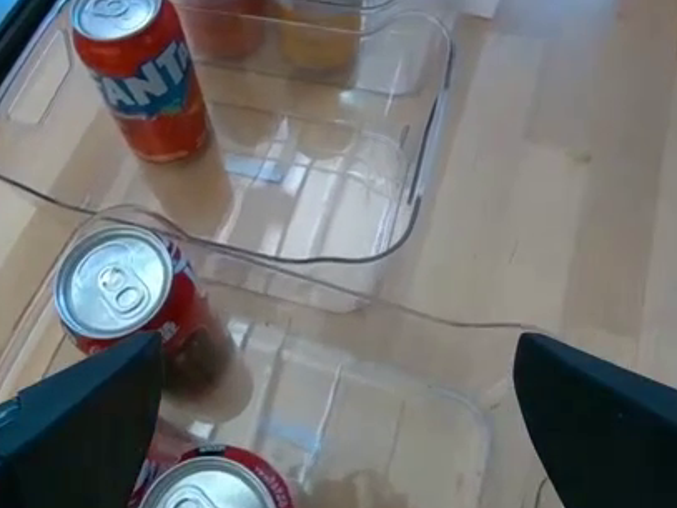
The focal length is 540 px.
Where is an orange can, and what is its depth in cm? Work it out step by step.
Pixel: (140, 69)
Opposite edges: (96, 83), (190, 54)
Apparent size = sqrt((190 - 96)**2 + (83 - 54)**2) = 98 px
Physical size ~ 6.1 cm
Distance = focal length * physical size / apparent size = 540 * 6.1 / 98 = 33.6 cm
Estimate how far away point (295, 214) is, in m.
0.388
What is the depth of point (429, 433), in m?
0.319
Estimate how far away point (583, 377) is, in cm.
8.3
